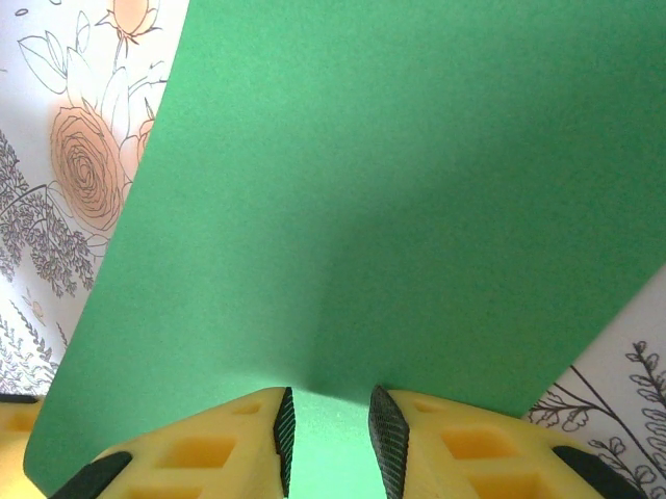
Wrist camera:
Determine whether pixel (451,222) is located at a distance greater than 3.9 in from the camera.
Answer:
no
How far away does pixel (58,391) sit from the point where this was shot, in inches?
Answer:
Somewhere near 6.1 in.
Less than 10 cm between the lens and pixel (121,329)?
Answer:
no
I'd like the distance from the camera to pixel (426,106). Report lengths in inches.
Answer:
Maybe 2.7 in.
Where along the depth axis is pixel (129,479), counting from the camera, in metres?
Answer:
Approximately 0.056 m.
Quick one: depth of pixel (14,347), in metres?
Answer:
0.211 m, roughly.
